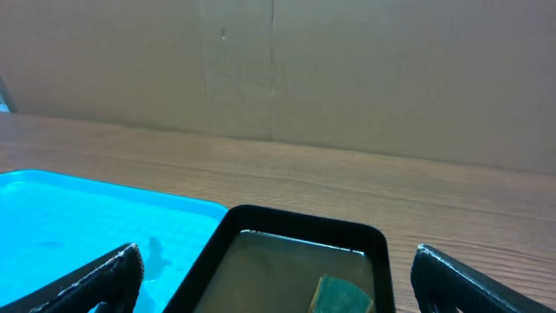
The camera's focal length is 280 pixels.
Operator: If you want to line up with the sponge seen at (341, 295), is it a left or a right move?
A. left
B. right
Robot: B
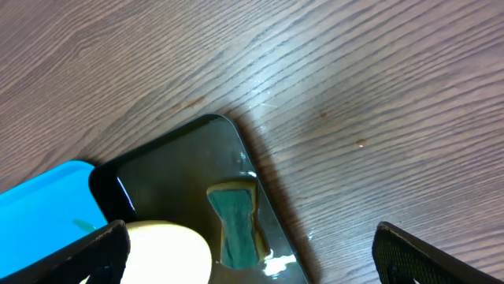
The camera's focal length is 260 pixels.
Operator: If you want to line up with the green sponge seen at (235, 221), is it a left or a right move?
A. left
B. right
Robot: A
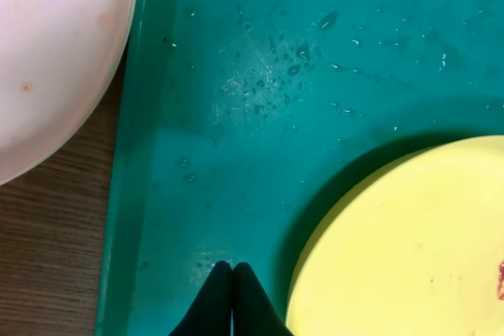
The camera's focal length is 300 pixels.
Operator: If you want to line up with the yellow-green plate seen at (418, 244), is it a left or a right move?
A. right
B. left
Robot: A
